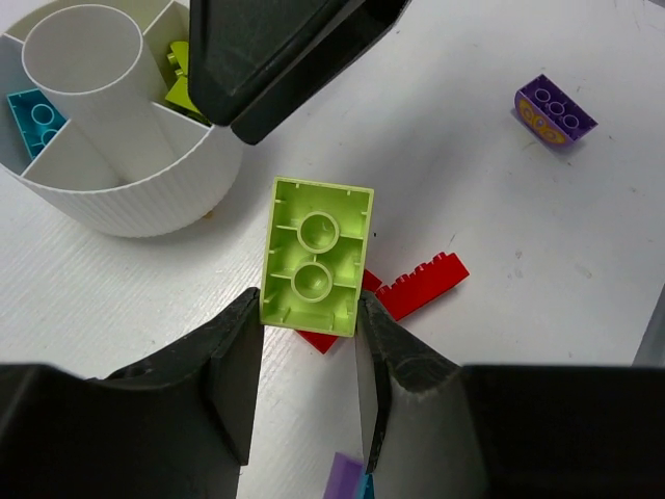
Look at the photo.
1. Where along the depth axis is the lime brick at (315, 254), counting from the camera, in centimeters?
Roughly 13.3cm from the viewpoint.
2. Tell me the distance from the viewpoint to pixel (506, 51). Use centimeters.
38.2cm from the camera.
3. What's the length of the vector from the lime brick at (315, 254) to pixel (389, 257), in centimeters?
Approximately 18.5cm.
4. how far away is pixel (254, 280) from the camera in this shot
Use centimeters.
Looks like 30.1cm.
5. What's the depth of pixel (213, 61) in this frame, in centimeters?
Looks like 9.9cm.
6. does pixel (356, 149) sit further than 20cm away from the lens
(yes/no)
Yes.
